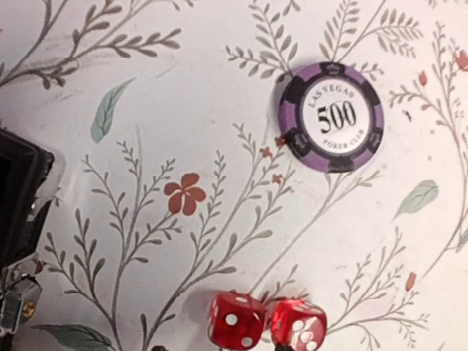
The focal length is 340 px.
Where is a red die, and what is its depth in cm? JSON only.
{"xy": [237, 315], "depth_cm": 10.1}
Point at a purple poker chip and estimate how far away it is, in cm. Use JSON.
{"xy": [329, 110], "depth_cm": 11.1}
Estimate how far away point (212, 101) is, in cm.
11.3
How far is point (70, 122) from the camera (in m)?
0.108
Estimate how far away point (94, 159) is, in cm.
10.9
